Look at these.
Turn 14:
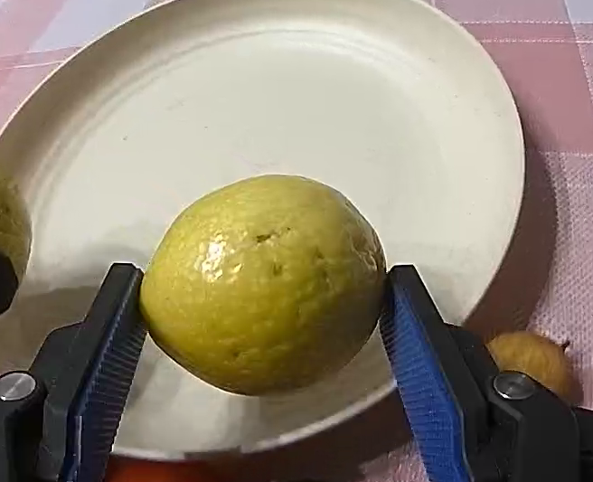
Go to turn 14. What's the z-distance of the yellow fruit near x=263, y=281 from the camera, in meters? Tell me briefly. Roughly 0.10 metres.
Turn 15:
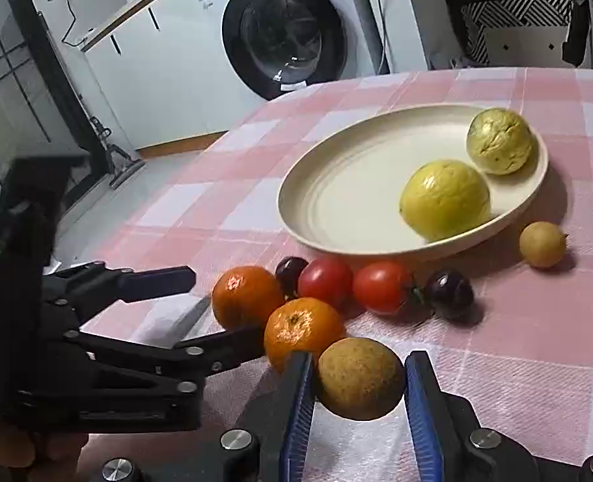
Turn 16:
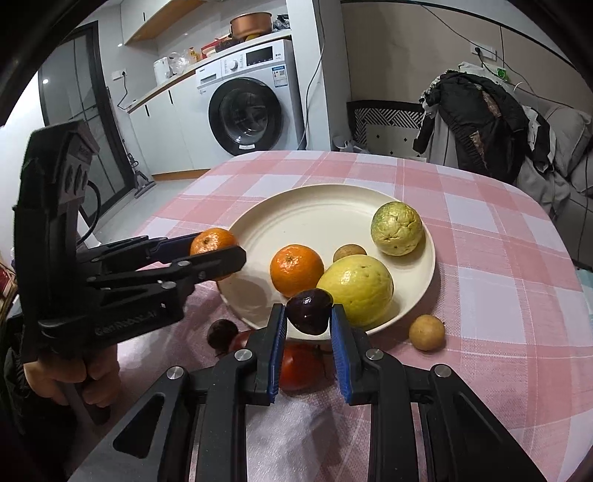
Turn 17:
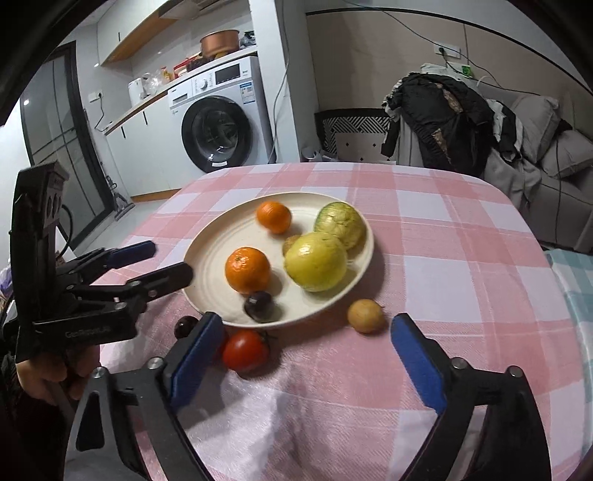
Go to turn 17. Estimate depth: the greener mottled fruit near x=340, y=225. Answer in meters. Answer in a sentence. It's about 0.20 metres away.
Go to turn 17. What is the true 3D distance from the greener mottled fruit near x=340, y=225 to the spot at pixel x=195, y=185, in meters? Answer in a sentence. The distance is about 0.42 metres.
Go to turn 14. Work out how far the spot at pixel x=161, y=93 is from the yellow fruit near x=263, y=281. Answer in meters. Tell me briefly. Around 0.16 metres.
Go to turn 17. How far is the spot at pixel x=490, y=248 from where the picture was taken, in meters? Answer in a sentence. The spot at pixel x=490, y=248 sits about 0.20 metres away.
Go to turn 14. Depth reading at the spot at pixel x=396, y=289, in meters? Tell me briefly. 0.11 metres or so.
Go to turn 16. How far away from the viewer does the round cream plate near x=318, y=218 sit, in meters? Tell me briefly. 0.25 metres or so.
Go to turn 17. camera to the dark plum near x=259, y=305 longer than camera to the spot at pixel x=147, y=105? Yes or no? no
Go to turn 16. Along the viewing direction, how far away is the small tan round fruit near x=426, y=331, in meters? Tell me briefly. 0.13 metres or so.
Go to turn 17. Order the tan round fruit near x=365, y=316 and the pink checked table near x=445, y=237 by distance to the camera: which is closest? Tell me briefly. Looks like the tan round fruit.
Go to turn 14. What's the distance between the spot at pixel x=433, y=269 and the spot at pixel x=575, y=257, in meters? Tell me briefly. About 0.05 metres.
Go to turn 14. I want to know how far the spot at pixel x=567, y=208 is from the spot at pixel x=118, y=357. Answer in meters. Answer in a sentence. I'd say 0.14 metres.
